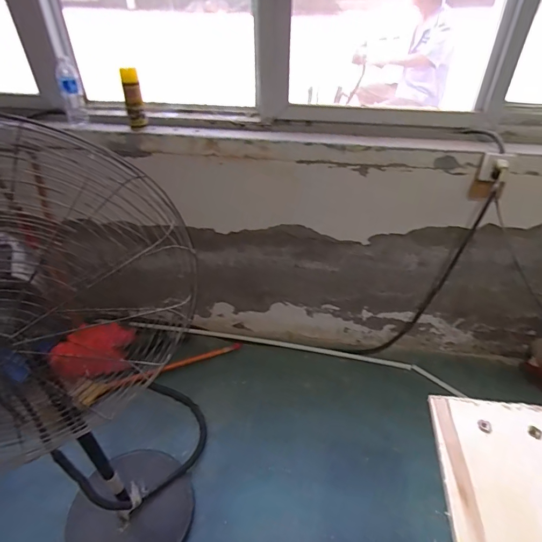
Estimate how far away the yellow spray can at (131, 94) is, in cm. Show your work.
Endpoints: (126, 67), (138, 128)
Actual size ~ 20.7 cm
Apparent size = sqrt((138 - 126)**2 + (128 - 67)**2) = 62 px
Focal length ~ 400 px
Distance = focal length * actual size / apparent size = 400 * 20.7 / 62 = 133.5 cm
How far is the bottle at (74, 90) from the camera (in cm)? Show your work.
Endpoints: (62, 56), (79, 124)
Actual size ~ 24.2 cm
Apparent size = sqrt((79 - 62)**2 + (124 - 56)**2) = 70 px
Distance = focal length * actual size / apparent size = 400 * 24.2 / 70 = 138.3 cm
